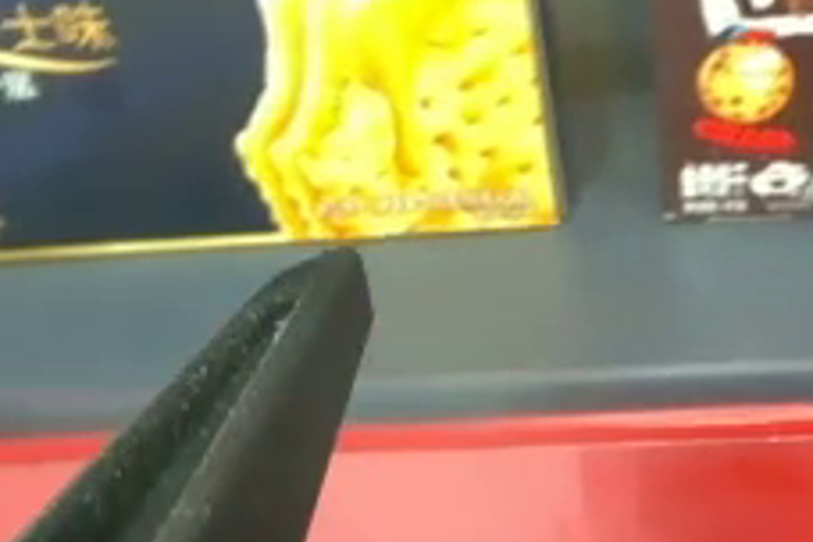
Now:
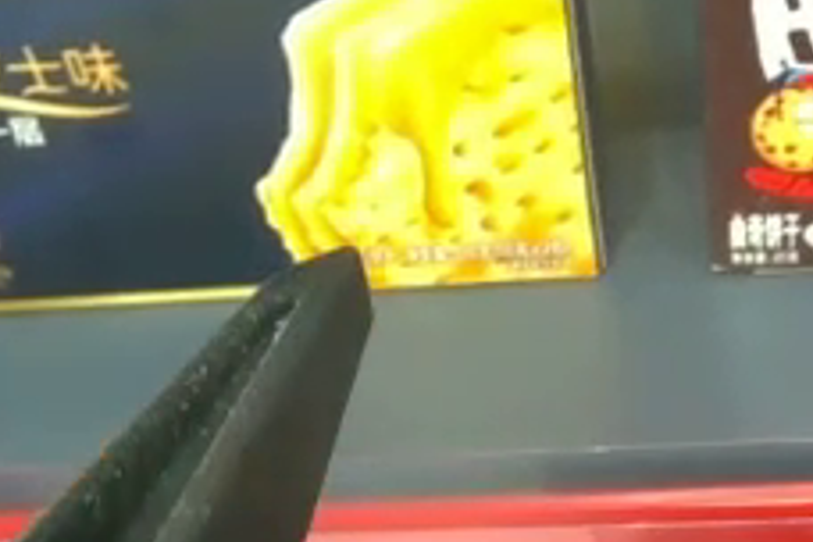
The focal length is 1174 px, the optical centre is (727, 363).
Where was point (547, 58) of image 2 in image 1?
[507, 15]
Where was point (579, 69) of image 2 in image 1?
[538, 25]
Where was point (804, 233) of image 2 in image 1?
[750, 182]
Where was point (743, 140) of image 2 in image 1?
[691, 93]
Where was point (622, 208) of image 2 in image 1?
[582, 162]
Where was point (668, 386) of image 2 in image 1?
[622, 322]
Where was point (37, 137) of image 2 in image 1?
[29, 90]
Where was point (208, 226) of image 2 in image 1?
[189, 177]
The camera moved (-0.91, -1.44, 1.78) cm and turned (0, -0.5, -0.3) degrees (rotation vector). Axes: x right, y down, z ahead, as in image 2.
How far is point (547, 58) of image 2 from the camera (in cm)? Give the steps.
Match in image 1: (507, 15)
Lens distortion: small
With the camera's turn undone = (507, 15) rotated by (0, 0.5, 0.3) degrees = (519, 14)
Parallax in y = 14 - 58 = -44 px
Pixels from centre = 14 - 363 = -349 px
Depth = (focal length · move down - pixels from centre · move ahead) / parallax = (1174 · (-1.44) - (-349) · 1.78) / (-44) = (-1690.56 - (-621.22)) / (-44) = -1069.34 / (-44) = 24.3 cm
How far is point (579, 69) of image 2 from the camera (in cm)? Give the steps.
Match in image 1: (538, 25)
Lens distortion: small
With the camera's turn undone = (538, 25) rotated by (0, 0.5, 0.3) degrees = (550, 25)
Parallax in y = 25 - 69 = -44 px
Pixels from centre = 25 - 363 = -338 px
Depth = (focal length · move down - pixels from centre · move ahead) / parallax = (1174 · (-1.44) - (-338) · 1.78) / (-44) = (-1690.56 - (-601.64)) / (-44) = -1088.92 / (-44) = 24.7 cm
